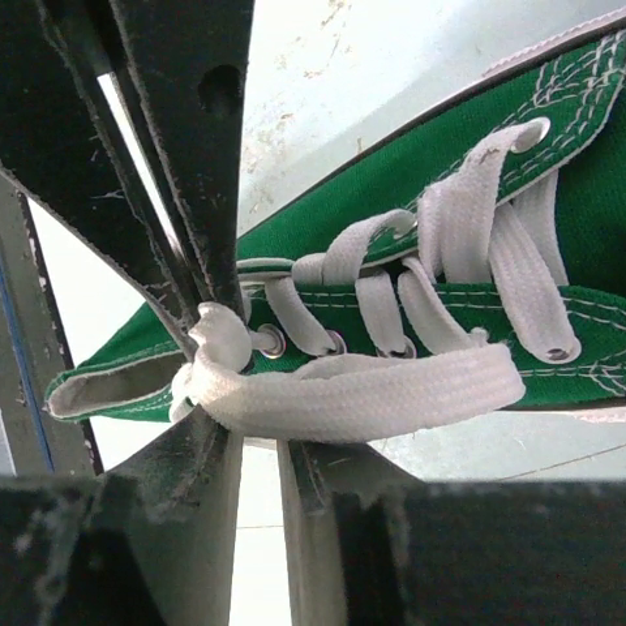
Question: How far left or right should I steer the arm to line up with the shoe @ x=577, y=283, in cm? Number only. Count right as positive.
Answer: 6.7

